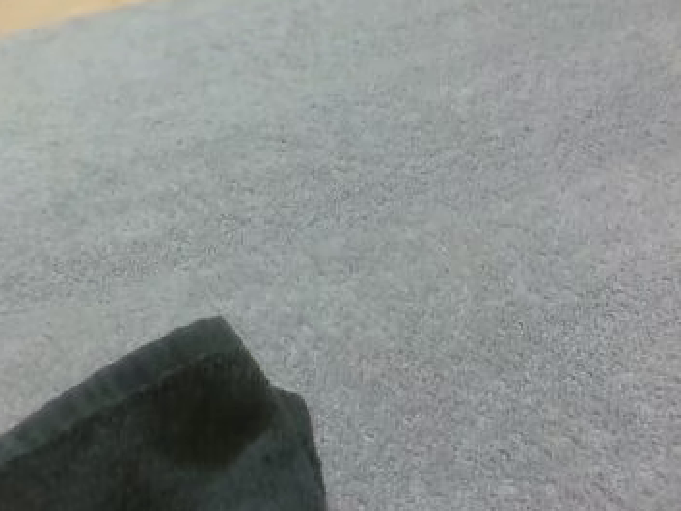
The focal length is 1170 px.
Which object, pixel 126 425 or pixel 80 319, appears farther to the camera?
pixel 80 319

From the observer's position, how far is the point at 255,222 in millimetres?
497

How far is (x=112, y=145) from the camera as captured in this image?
557mm

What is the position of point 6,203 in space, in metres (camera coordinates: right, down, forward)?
(-0.149, -0.023, 0.537)

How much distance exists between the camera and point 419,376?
16.41 inches

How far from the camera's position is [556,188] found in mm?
480

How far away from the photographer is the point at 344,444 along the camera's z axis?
0.400m

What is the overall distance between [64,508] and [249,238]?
0.171m

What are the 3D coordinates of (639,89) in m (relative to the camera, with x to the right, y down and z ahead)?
(0.131, -0.073, 0.518)

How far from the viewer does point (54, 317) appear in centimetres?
47.5

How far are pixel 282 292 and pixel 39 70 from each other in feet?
0.751

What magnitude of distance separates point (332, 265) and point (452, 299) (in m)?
0.054

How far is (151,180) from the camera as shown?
53.1 cm

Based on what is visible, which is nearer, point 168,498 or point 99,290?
point 168,498

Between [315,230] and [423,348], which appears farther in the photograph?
[315,230]

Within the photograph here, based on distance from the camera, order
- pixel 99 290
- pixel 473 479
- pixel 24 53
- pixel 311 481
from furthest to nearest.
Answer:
pixel 24 53 > pixel 99 290 > pixel 473 479 > pixel 311 481

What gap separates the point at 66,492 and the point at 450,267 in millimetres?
176

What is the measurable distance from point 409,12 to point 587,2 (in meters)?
0.087

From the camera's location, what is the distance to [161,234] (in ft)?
1.648

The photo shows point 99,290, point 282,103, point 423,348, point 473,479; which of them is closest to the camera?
point 473,479

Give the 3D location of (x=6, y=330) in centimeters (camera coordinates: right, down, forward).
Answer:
(-13.3, 3.0, 47.4)

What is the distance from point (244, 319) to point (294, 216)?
2.36 inches

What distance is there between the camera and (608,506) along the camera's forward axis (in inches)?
14.29
